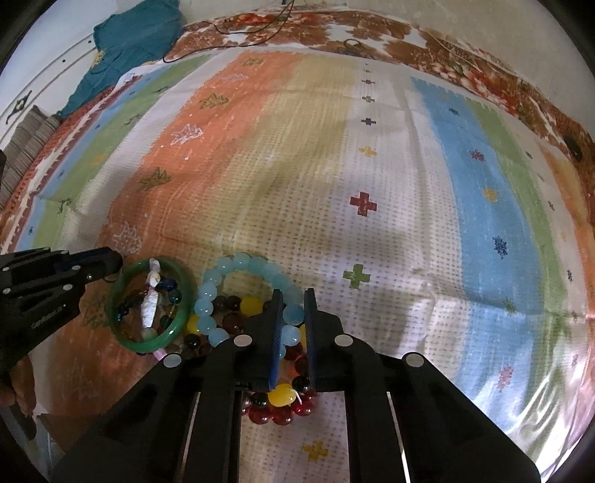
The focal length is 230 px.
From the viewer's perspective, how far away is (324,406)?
0.10 meters

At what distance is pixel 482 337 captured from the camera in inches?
4.33

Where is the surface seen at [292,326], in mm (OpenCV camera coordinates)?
(-2, 41, 106)

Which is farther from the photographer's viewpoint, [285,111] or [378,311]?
[285,111]

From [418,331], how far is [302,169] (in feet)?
0.47

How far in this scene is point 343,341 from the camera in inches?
2.82

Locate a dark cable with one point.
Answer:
(231, 33)

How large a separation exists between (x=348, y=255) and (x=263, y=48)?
45.3 cm

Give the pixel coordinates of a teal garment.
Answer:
[137, 40]

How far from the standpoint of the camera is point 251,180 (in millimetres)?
172

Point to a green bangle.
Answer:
(160, 343)

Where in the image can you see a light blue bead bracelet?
[242, 260]

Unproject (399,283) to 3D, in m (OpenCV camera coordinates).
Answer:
(0.064, 0.025, 0.130)

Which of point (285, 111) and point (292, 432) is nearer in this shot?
point (292, 432)

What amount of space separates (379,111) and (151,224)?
0.26 m

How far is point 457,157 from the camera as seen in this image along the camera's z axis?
7.43 inches

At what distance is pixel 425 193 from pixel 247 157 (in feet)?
0.50

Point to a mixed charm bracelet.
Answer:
[150,304]

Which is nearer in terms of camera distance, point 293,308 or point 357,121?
point 293,308

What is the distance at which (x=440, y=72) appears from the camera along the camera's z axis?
31.7 centimetres

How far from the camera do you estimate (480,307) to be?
0.12 m

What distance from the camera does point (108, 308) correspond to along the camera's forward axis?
0.395ft
